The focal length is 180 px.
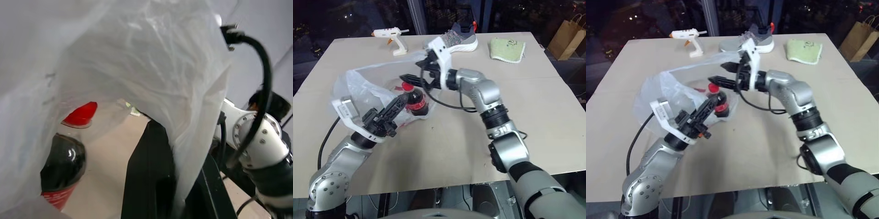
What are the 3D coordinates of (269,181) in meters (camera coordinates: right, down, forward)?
(0.145, 0.085, 0.212)

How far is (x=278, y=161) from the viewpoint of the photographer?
0.683 feet

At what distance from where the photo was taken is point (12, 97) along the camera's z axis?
0.083 meters

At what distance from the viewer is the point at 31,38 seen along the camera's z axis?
0.087m

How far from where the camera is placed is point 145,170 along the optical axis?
0.187 ft

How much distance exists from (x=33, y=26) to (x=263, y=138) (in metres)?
0.235

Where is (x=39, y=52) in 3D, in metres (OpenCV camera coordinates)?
(-0.053, -0.029, 0.089)

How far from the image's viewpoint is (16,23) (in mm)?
84

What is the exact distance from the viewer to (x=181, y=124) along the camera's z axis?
66 mm

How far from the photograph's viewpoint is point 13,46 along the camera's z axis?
8.4 centimetres

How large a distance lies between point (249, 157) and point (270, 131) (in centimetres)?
4.0

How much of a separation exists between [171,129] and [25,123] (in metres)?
0.072

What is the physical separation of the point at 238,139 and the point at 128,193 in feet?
0.686

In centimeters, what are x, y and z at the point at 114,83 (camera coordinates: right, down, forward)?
(-1.6, -1.3, 9.0)

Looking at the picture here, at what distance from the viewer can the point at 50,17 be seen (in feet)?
0.288

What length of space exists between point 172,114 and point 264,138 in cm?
18.7

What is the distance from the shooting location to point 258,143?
0.682 feet
